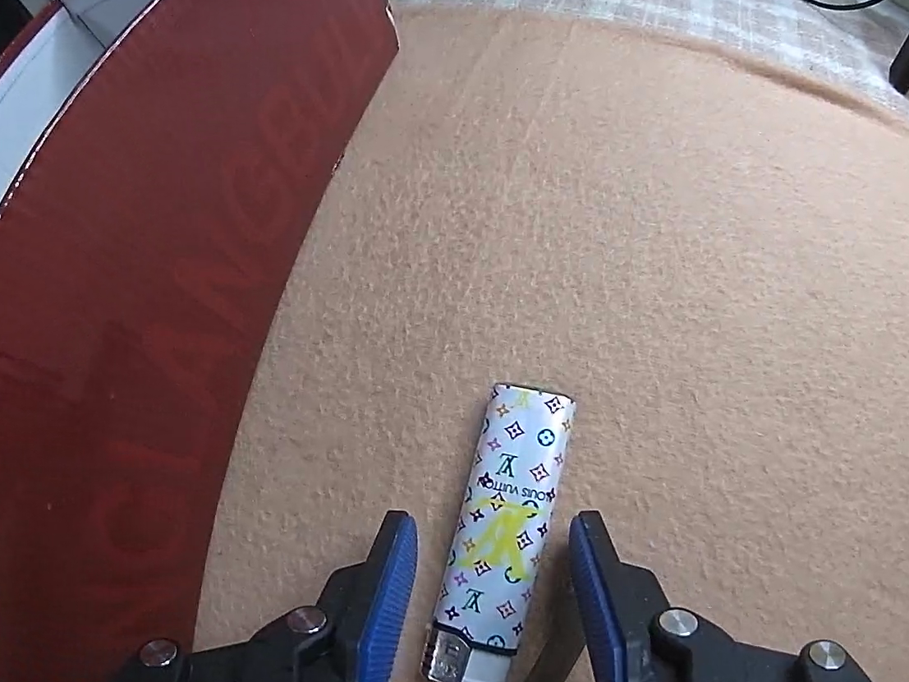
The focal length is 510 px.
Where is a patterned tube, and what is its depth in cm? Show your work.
Pixel: (504, 518)
Edge pixels: (455, 529), (542, 552)
Span in the image = √((542 − 455)² + (552 − 529)²) = 90 px
Physical span ≈ 2.2 cm
Distance from the camera = focal length × physical span / span in the image = 510 × 2.2 / 90 = 12.5 cm
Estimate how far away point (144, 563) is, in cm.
11.0
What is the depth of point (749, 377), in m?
0.14
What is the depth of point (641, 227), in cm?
15.3
